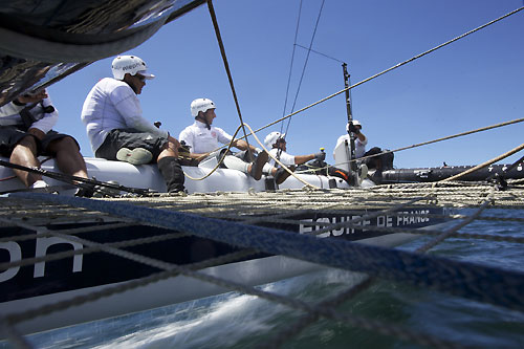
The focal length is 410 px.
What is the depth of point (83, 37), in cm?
130.2
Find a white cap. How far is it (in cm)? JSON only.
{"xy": [129, 67], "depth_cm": 289.9}
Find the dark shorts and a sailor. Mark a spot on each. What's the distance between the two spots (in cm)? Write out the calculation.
Dark shorts: at (130, 143), depth ≈ 262.1 cm
Sailor: at (129, 123), depth ≈ 271.5 cm
Offset across the image ≈ 14.6 cm
Depth offset = 271.5 − 262.1 = 9.4 cm
Total distance = √(offset across the image² + depth offset²) = √(14.6² + 9.4²) = 17.4 cm
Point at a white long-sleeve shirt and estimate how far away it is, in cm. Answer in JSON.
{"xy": [113, 111], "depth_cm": 269.2}
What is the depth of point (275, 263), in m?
1.692
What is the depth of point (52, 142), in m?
2.171
